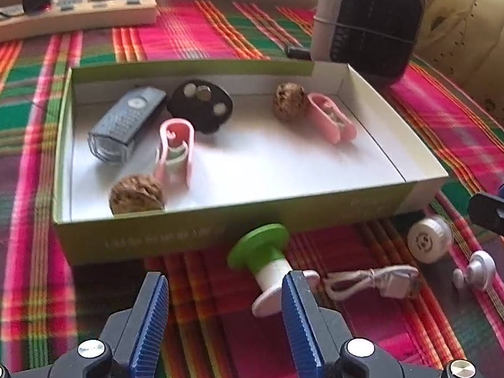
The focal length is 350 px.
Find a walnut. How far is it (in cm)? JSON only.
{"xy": [136, 193], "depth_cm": 16.8}
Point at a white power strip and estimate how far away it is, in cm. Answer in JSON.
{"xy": [130, 8], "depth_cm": 36.9}
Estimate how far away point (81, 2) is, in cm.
37.3
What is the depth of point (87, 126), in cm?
23.4
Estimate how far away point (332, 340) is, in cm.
8.1
